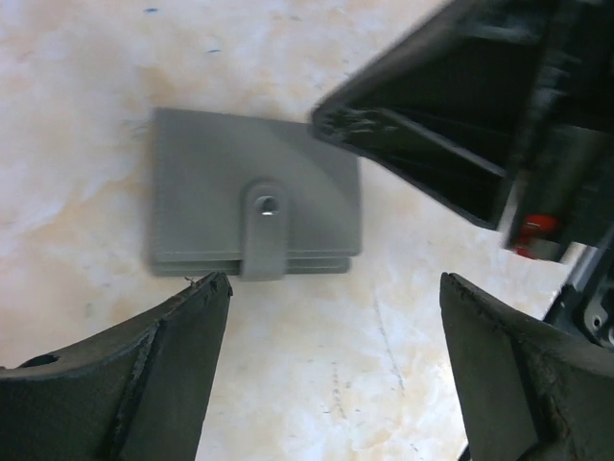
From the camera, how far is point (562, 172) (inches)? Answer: Around 3.7 in
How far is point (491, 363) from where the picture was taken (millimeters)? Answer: Around 98 mm
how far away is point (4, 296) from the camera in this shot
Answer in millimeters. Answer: Around 183 mm
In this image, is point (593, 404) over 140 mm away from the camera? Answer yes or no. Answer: No
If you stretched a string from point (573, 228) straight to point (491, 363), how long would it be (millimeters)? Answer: Around 40 mm
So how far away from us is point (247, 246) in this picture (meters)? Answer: Around 0.197 m
